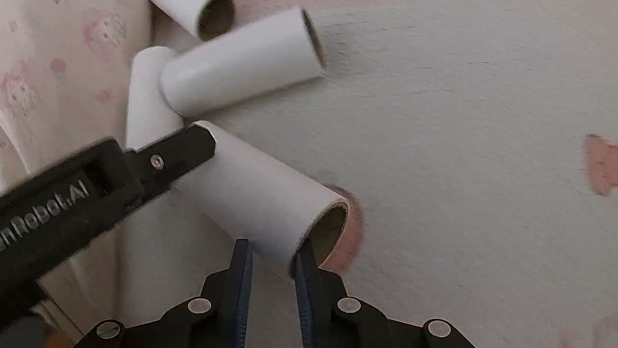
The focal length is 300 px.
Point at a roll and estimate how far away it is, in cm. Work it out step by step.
Pixel: (255, 197)
Edge pixels: (237, 238), (279, 161)
Apparent size = sqrt((279 - 237)^2 + (238 - 161)^2) = 88 px
True size ≈ 3.7 cm
Distance = focal length * true size / apparent size = 300 * 3.7 / 88 = 12.6 cm
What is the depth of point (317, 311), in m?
0.076
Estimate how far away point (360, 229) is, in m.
0.178
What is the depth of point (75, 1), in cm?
19.0
